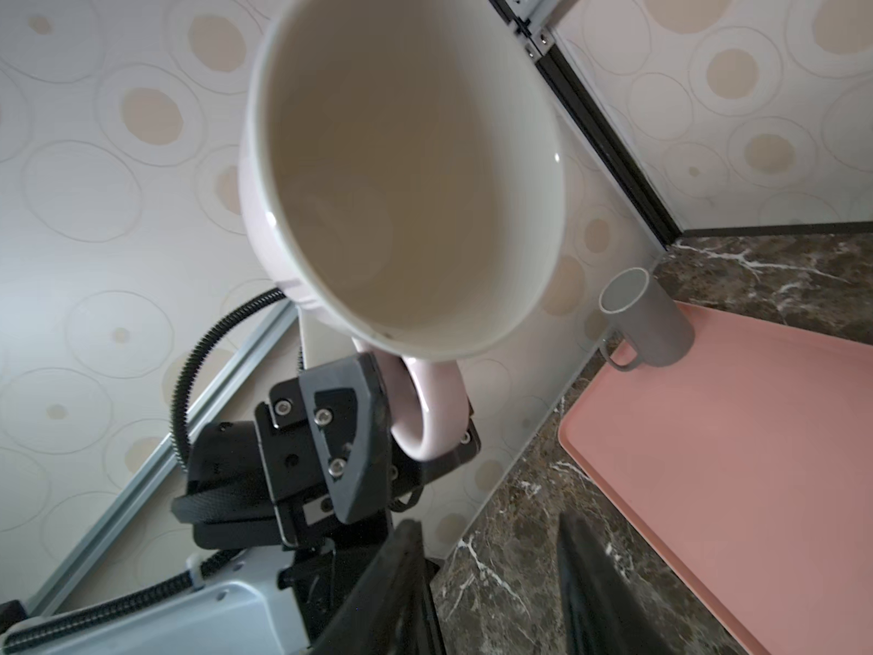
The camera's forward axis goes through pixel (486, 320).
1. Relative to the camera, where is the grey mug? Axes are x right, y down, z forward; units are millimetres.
191, -13, 462
